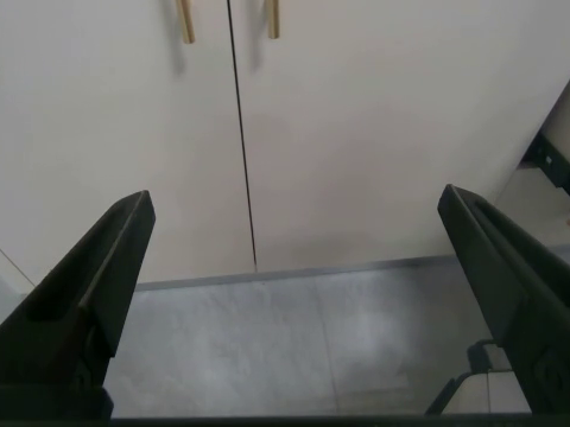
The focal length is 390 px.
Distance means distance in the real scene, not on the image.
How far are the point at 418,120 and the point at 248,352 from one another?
540mm

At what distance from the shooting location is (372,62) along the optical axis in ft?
1.42

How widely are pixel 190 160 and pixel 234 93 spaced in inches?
4.62

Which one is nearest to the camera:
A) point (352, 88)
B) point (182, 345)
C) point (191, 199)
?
point (352, 88)

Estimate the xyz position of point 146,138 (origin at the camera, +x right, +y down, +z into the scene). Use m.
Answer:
(-0.173, -0.094, 0.471)

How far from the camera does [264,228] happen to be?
637mm

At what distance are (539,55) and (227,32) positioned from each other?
0.36 metres

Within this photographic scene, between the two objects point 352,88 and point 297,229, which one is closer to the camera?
point 352,88

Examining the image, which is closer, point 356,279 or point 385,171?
point 385,171

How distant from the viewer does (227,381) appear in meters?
0.73

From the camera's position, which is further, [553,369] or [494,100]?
[494,100]

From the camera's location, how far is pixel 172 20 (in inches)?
14.60

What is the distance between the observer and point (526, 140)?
0.56 m

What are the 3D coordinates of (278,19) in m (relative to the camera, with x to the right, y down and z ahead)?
(-0.006, -0.185, 0.363)

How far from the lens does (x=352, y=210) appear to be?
0.63 m

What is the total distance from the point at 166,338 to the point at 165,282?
4.78 inches

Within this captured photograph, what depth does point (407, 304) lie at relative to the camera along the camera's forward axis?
0.83 m

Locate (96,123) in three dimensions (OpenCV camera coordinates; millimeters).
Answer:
(-225, -107, 445)

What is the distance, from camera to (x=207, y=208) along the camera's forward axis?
582 mm

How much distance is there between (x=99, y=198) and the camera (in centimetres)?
53.7

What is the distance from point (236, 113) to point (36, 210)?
0.34m

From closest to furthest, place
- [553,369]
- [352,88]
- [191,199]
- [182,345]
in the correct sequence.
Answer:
1. [553,369]
2. [352,88]
3. [191,199]
4. [182,345]

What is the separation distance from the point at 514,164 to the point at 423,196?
5.53 inches
